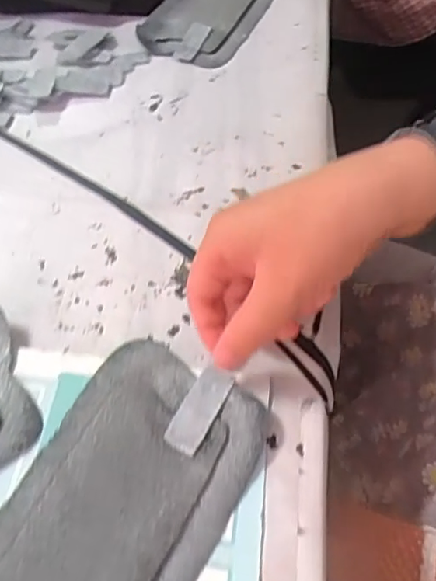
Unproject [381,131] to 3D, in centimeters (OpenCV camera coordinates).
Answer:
(31.8, -31.0, 101.8)

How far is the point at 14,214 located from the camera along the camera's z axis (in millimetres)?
383

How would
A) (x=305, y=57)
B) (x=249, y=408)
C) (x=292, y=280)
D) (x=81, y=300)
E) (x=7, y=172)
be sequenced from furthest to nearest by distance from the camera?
(x=305, y=57) > (x=7, y=172) > (x=81, y=300) > (x=249, y=408) > (x=292, y=280)

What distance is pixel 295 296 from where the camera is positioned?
0.26m

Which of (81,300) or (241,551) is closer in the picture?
(241,551)

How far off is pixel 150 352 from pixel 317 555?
13.0 centimetres

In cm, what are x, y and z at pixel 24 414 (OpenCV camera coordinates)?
(-10.4, 6.6, 29.4)

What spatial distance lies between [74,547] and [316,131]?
0.33 m

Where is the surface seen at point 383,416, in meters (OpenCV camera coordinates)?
(0.141, 0.106, 0.474)

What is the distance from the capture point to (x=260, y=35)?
48.7 centimetres

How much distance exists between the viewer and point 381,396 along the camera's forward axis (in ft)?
1.63

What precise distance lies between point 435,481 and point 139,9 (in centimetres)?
48.5

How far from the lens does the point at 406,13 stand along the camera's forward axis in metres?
0.85

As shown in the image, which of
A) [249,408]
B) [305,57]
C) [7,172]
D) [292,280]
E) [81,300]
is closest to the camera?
[292,280]

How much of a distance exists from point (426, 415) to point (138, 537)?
0.25 m

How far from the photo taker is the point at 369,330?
56.4cm

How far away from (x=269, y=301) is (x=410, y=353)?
0.28 meters

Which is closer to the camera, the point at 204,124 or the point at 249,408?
the point at 249,408

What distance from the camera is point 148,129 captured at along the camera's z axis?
1.398 ft

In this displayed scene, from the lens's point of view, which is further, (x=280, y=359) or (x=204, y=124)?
(x=204, y=124)

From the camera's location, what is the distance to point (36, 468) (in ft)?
0.91

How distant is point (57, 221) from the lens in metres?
0.38

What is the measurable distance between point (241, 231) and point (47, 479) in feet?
0.51
